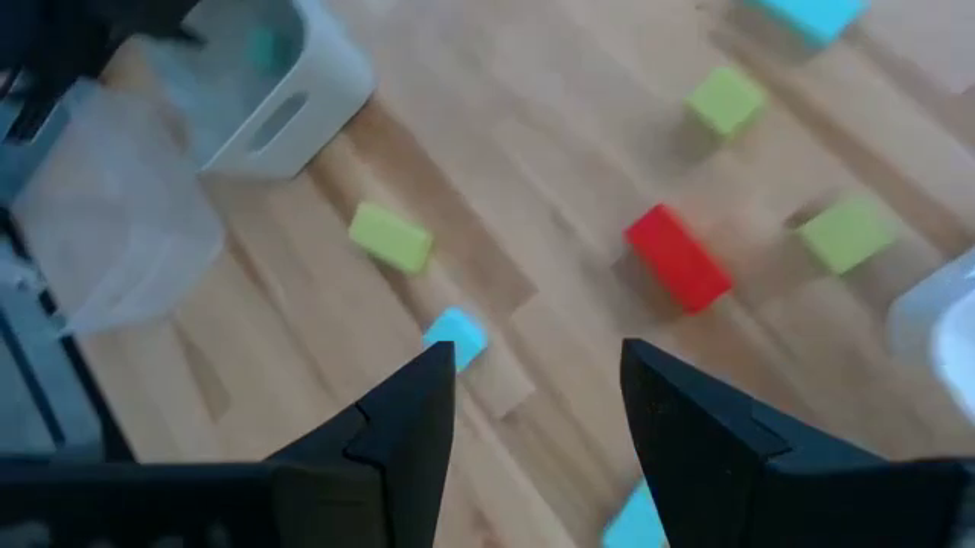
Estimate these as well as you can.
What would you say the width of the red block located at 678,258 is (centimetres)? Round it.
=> 3 cm
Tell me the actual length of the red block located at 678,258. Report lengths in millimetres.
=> 62 mm
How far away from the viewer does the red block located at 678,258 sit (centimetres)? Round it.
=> 28 cm
